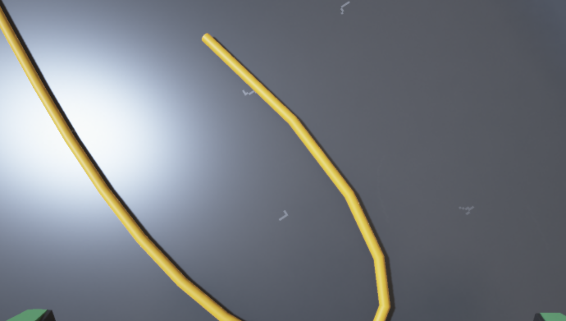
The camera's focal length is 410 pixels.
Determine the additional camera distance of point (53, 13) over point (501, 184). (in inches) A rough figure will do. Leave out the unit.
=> 1
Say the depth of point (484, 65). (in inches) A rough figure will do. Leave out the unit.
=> 5
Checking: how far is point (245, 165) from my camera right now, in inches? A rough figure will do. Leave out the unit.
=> 5
